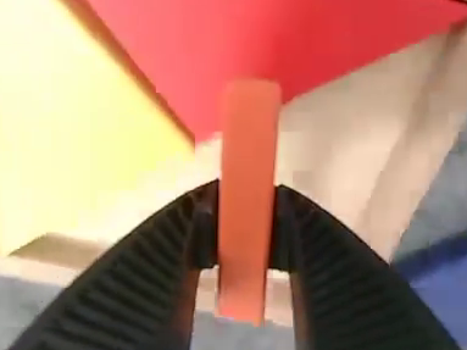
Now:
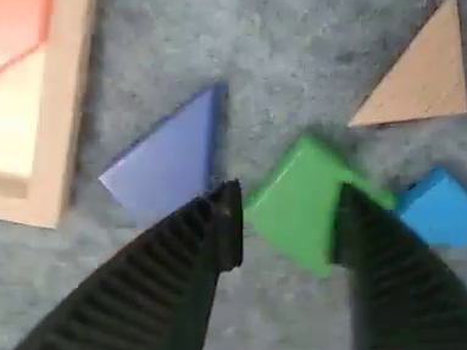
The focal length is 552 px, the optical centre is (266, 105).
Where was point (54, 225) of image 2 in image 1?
hidden
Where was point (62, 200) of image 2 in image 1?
hidden
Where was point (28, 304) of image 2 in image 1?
out of view
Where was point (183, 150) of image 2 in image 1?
out of view
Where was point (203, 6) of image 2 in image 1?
out of view
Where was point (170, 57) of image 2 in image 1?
out of view
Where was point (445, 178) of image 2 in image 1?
out of view
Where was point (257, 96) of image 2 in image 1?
out of view
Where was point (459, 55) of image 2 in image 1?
out of view
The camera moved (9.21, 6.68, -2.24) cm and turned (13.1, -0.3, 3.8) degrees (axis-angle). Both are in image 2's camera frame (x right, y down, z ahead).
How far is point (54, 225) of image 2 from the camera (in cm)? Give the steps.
Same point in image 1: hidden, so can't triangulate
Depth ~ 17.4 cm
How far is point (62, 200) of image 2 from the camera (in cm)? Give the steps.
Same point in image 1: hidden, so can't triangulate
Depth ~ 17.3 cm
